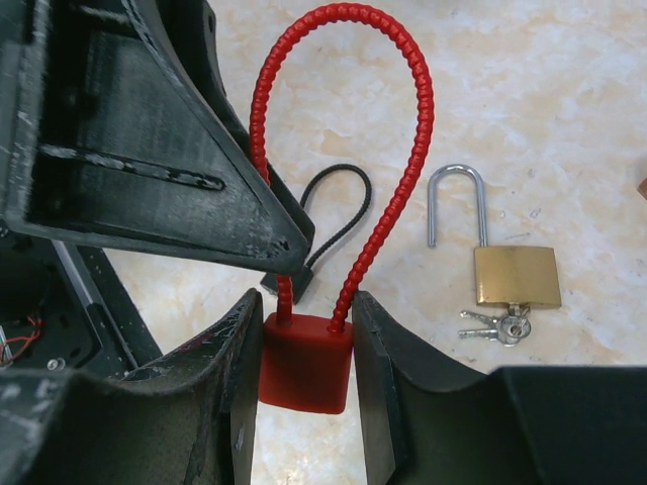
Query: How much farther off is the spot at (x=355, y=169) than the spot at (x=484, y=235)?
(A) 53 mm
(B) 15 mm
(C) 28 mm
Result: A
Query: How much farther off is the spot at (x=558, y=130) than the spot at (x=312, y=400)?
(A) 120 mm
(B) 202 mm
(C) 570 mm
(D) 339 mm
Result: B
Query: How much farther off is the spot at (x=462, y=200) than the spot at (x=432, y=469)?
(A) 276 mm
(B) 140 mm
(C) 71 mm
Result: A
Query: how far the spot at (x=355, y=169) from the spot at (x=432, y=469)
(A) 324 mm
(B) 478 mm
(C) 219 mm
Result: A
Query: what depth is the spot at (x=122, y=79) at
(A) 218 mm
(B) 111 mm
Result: B
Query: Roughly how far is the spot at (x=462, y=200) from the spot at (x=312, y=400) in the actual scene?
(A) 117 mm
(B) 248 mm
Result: B
